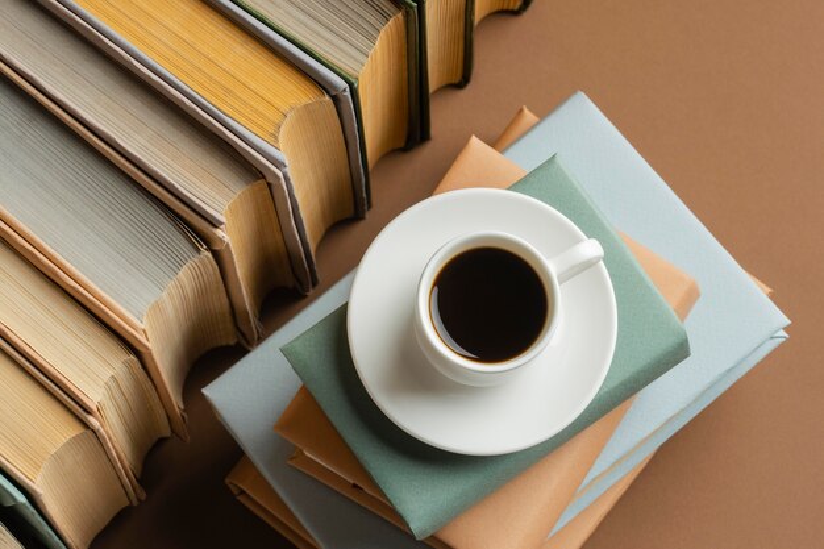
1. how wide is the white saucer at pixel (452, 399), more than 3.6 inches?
yes
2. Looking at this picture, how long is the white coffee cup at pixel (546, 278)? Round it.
Lengthwise, the white coffee cup at pixel (546, 278) comes in at around 3 inches.
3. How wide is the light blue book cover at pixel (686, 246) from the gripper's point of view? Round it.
The real width of the light blue book cover at pixel (686, 246) is roughly 6 inches.
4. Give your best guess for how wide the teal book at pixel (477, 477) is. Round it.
Width-wise, the teal book at pixel (477, 477) comes in at 4 inches.
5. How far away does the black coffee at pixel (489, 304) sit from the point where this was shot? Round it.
The black coffee at pixel (489, 304) is at a depth of 29 inches.
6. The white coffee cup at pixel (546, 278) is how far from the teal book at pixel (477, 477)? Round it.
The vector from the teal book at pixel (477, 477) to the white coffee cup at pixel (546, 278) has a length of 4 inches.
